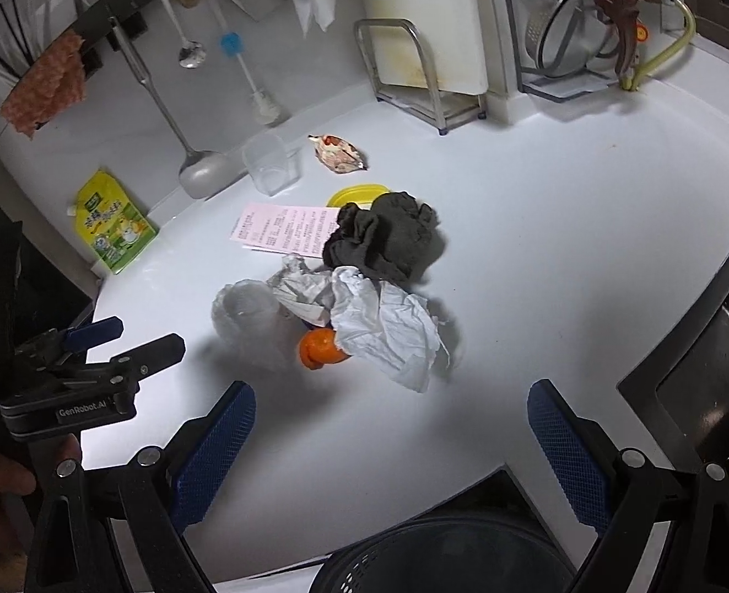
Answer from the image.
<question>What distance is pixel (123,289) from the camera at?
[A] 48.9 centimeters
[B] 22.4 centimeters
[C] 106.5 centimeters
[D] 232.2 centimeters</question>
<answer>[A] 48.9 centimeters</answer>
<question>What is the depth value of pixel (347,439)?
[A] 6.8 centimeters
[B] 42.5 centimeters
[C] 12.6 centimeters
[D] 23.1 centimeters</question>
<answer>[D] 23.1 centimeters</answer>
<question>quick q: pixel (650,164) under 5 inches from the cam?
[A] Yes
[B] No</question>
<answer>[B] No</answer>
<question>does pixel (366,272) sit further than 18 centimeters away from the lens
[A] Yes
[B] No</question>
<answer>[A] Yes</answer>
